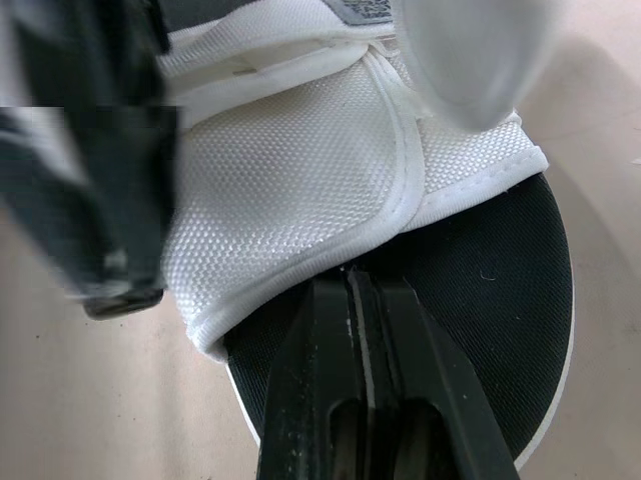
how far is point (x=180, y=418) from point (x=460, y=246) in real life
[1] 0.086 meters
[2] 0.058 meters

[1]

Please identify which of point (x=145, y=346) and point (x=213, y=138) is nearest the camera.
[1] point (x=213, y=138)
[2] point (x=145, y=346)

[1]

Calculate the distance from point (x=369, y=239) to point (x=484, y=188).
[1] 0.144 meters
[2] 0.305 meters
[3] 0.068 meters
[4] 0.032 meters

[4]

Say the depth of point (x=357, y=194).
[1] 0.042 meters
[2] 0.092 meters

[2]

Give me the depth of point (x=484, y=188).
[1] 0.026 meters
[2] 0.050 meters
[3] 0.096 meters

[3]

Depth estimate for point (x=460, y=246), please.
[1] 0.168 meters
[2] 0.059 meters
[3] 0.100 meters
[4] 0.284 meters

[3]

What's the camera depth reading for point (x=180, y=418)?
[1] 0.103 meters
[2] 0.063 meters
[3] 0.023 meters
[4] 0.038 meters

[1]

